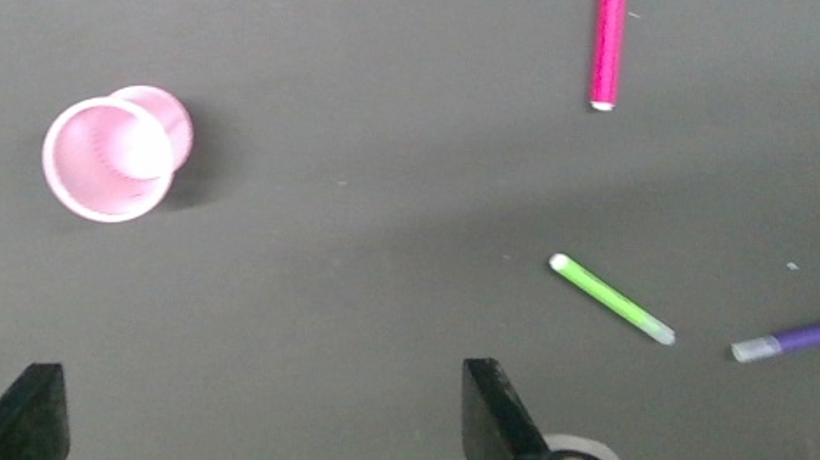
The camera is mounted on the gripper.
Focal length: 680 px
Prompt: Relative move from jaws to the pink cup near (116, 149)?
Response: 15.2 cm left, then 2.7 cm up, then 40.4 cm forward

